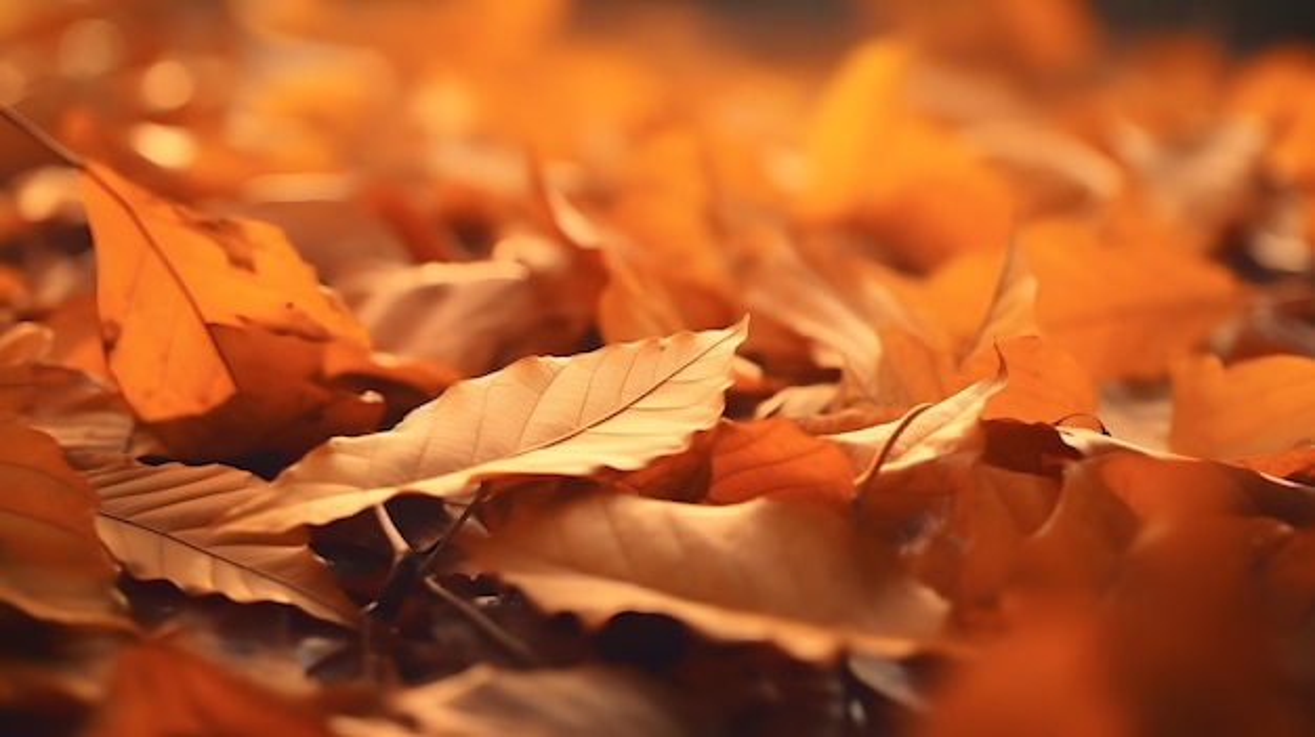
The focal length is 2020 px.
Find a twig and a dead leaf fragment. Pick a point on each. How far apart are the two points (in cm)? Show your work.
Twig: pixel (484, 624), depth ≈ 30.7 cm
Dead leaf fragment: pixel (517, 429), depth ≈ 32.7 cm
Gap in the image plane ≈ 2.9 cm
Depth gap = 32.7 − 30.7 = 2.0 cm
Straight-line distance = √(gap in the image plane² + depth gap²) = √(2.9² + 2.0²) = 3.5 cm
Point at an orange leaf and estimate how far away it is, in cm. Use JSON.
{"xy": [715, 570], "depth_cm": 29.3}
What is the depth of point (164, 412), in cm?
36.3
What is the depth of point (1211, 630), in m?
0.260
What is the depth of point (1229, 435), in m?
0.368
